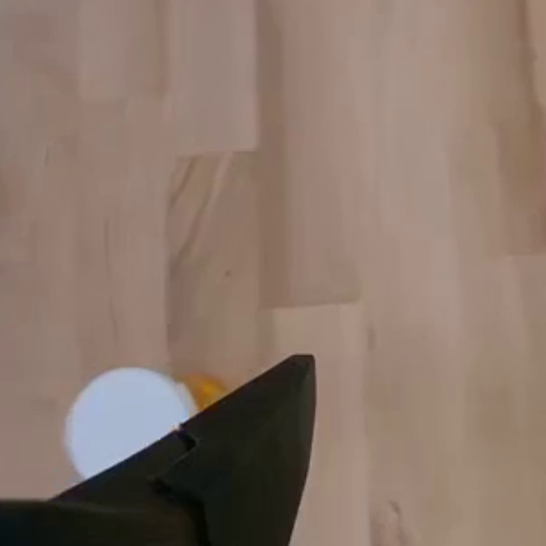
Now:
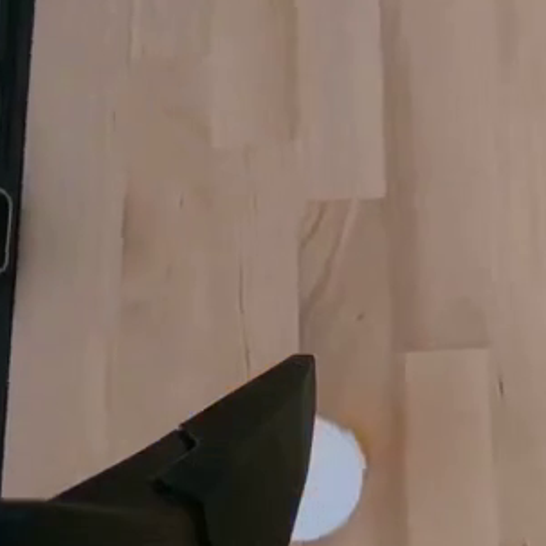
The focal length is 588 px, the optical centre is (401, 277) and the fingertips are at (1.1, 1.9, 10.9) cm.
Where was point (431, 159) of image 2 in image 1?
[305, 110]
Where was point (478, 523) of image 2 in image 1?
[347, 481]
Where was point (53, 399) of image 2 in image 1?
out of view
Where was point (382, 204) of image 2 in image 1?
[254, 157]
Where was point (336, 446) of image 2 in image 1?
[161, 395]
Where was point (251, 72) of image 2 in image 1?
[120, 26]
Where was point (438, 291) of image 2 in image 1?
[309, 244]
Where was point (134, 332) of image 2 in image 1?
out of view
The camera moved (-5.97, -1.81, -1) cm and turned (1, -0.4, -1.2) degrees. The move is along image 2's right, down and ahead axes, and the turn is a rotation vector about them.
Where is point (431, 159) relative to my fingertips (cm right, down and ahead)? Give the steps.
In image 1: (305, 110)
Lens distortion: small
Without the rotation = (305, 110) rotated by (-1, 0.4, 1.2) degrees = (313, 119)
Parallax in x = 313 - 431 = -118 px
Pixels from centre = 313 - 401 = -88 px
Depth = (focal length * move right - pixels from centre * move ahead) / parallax = (588 * (-5.97) - (-88) * (-1)) / (-118) = (-3510.36 - 88) / (-118) = -3598.36 / (-118) = 30.5 cm
Right of the camera = (x - centre x) * depth / focal length = (431 - 401) * 30.5 / 588 = 1.6 cm
Down from the camera = (y - centre y) * depth / focal length = (159 - 277) * 30.5 / 588 = -6.1 cm
From the fingertips = (right, down, depth) - fingertips = (1.6, -6.1, 30.5) - (1.1, 1.9, 10.9) = (0.5, -8.0, 19.6) cm
Between the fingers? no
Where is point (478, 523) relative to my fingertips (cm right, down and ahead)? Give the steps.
In image 1: (347, 481)
Lens distortion: small
Without the rotation = (347, 481) rotated by (-1, 0.4, 1.2) degrees = (346, 491)
Parallax in x = 346 - 478 = -132 px
Pixels from centre = 346 - 401 = -55 px
Depth = (focal length * move right - pixels from centre * move ahead) / parallax = (588 * (-5.97) - (-55) * (-1)) / (-132) = (-3510.36 - 55) / (-132) = -3565.36 / (-132) = 27.0 cm
Right of the camera = (x - centre x) * depth / focal length = (478 - 401) * 27.0 / 588 = 3.5 cm
Down from the camera = (y - centre y) * depth / focal length = (523 - 277) * 27.0 / 588 = 11.3 cm
From the fingertips = (right, down, depth) - fingertips = (3.5, 11.3, 27.0) - (1.1, 1.9, 10.9) = (2.4, 9.4, 16.1) cm
Between the fingers? no
